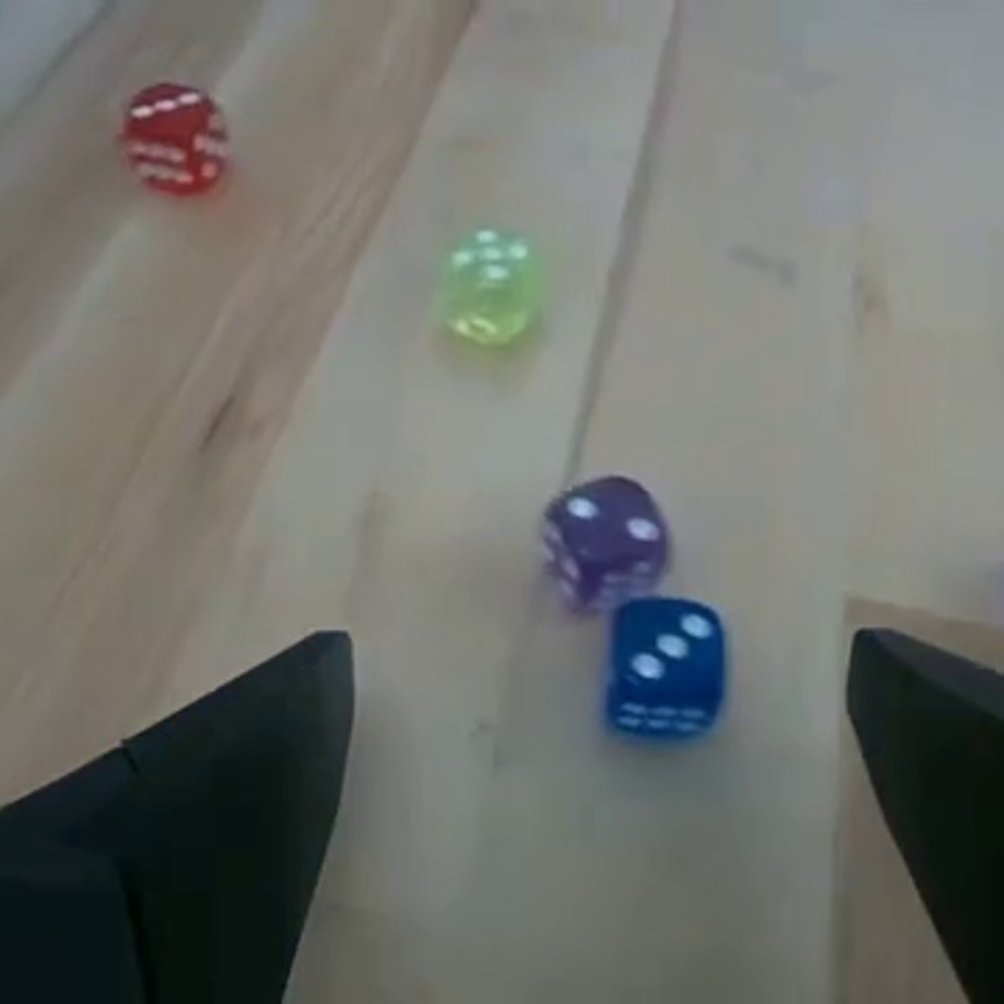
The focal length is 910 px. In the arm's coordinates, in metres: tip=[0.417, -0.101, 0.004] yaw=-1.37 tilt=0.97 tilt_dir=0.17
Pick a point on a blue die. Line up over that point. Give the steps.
Blue die: at (665, 670)
Where the gripper would land: (616, 668)
Offset right in the image ≈ 0.005 m
Offset up in the image ≈ -0.001 m
Image right, in the arm's axes = (cos(yaw), sin(yaw)) = (cos(-1.37), sin(-1.37)) = (0.199, -0.980)
Image up, in the arm's axes = (-sin(yaw), cos(yaw)) = (0.980, 0.199)
Move = offset right * image right + offset up * image up = 0.005 * (0.199, -0.980) + (-0.001) * (0.980, 0.199) = (0.000, -0.005) m
New position = tip + move = (0.417, -0.101) + (0.000, -0.005) = (0.417, -0.106) m
Length of the move = sqrt(0.000^2 + (-0.005)^2) = 0.005 m
Lined up before the move (within 0.02 m)? 0.005 < 0.02, so yes
